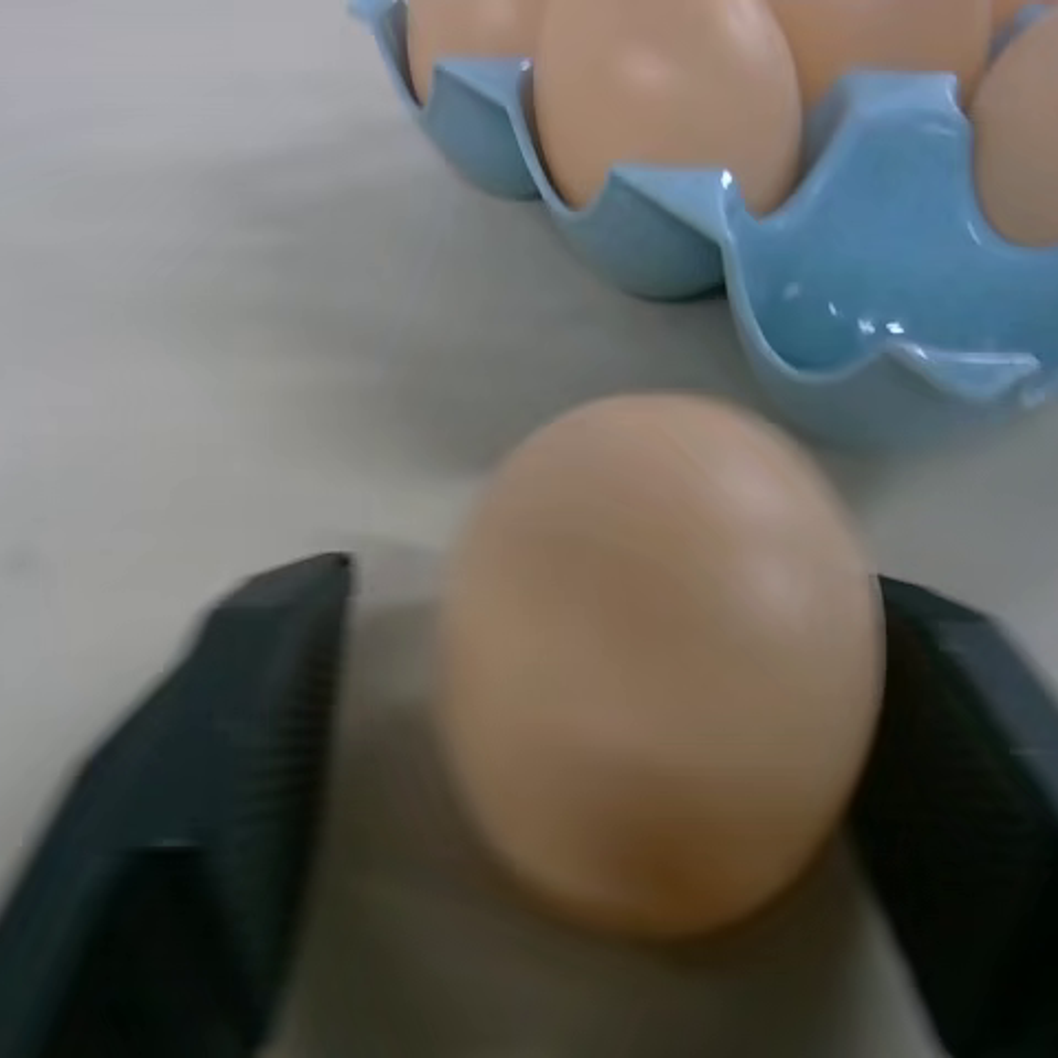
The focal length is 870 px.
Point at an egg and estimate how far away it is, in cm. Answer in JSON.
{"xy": [655, 82], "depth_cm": 11.6}
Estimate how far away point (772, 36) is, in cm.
11.9
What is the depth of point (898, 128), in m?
0.117
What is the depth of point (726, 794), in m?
0.068
